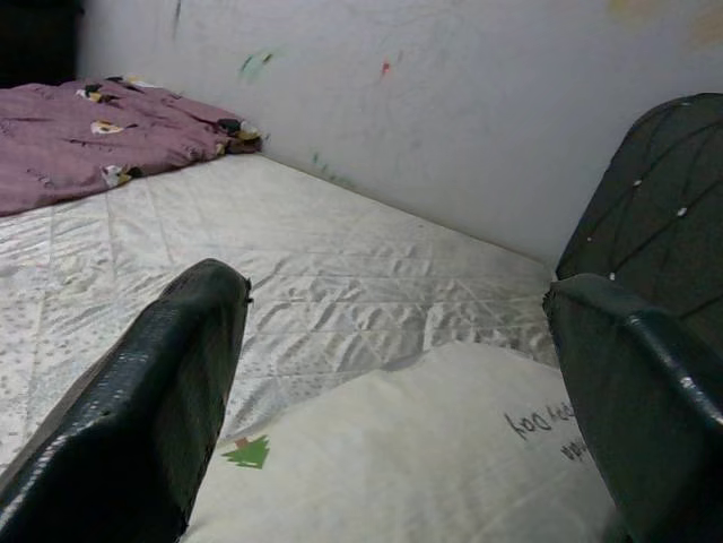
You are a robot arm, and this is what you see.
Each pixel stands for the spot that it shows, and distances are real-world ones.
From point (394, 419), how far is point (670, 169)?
My estimate is 790 millimeters.
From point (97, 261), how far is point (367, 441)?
My estimate is 617 millimeters.
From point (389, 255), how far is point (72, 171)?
My estimate is 734 millimeters.
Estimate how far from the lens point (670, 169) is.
Somewhere near 884 millimeters.
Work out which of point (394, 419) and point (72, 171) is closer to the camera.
Point (394, 419) is nearer the lens.
